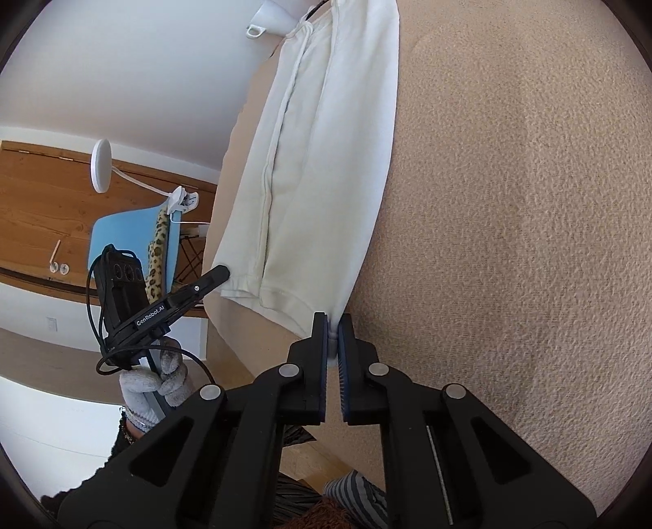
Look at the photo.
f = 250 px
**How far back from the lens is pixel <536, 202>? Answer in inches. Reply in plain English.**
Somewhere near 2.6 inches.

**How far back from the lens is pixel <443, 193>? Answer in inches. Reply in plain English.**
Somewhere near 3.8 inches.

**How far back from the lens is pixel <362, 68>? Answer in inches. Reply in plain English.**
Somewhere near 5.8 inches.

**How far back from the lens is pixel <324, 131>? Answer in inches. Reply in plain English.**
Somewhere near 6.6 inches.

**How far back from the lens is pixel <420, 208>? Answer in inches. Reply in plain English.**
Somewhere near 4.2 inches.

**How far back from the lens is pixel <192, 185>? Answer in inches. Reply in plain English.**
Somewhere near 57.2 inches.

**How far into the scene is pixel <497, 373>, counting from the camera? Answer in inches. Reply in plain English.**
2.6 inches.

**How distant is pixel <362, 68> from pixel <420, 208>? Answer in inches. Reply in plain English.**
I'd say 5.0 inches.

